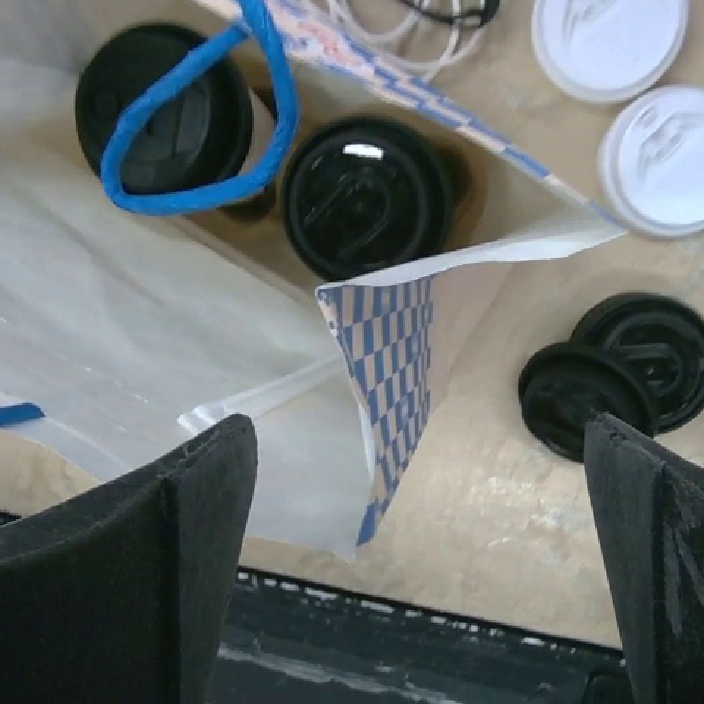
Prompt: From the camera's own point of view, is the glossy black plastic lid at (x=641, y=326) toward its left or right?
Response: right

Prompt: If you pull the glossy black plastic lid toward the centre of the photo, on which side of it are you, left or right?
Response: left

